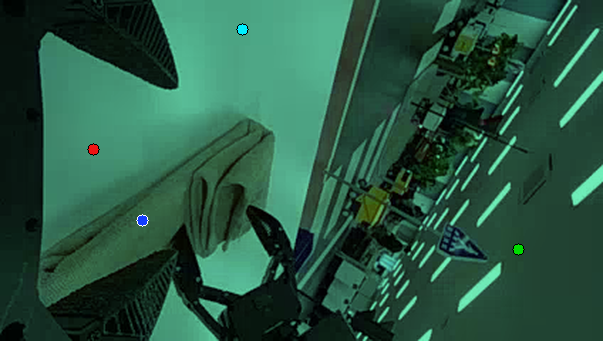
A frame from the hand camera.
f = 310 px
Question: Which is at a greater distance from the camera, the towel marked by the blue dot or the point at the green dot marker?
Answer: point at the green dot marker

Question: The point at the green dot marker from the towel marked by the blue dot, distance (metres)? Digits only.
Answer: 5.15

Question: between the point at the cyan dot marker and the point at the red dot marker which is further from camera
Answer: point at the cyan dot marker

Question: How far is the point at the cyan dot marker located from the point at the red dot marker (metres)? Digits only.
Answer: 0.18

